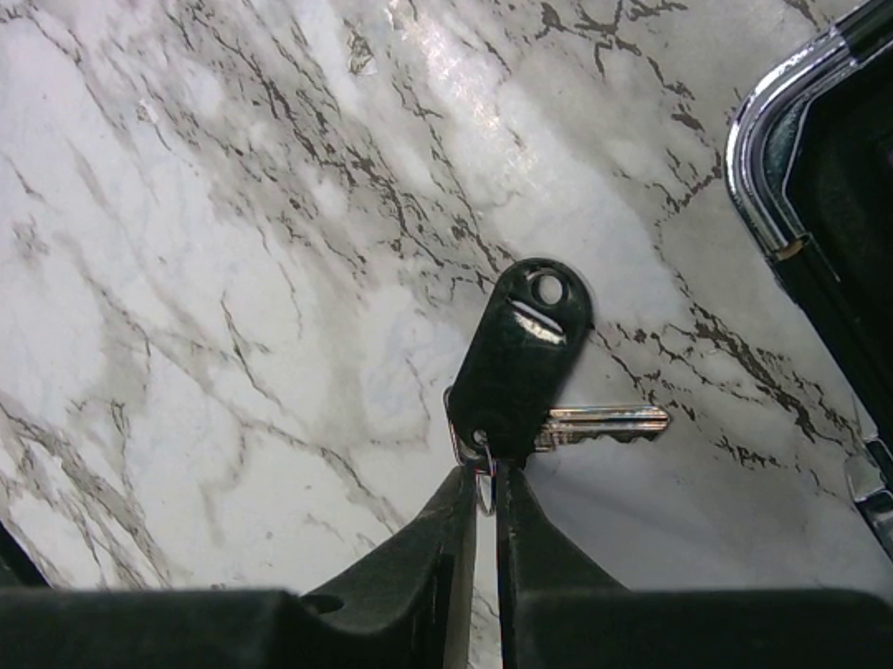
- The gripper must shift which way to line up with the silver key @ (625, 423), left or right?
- Right.
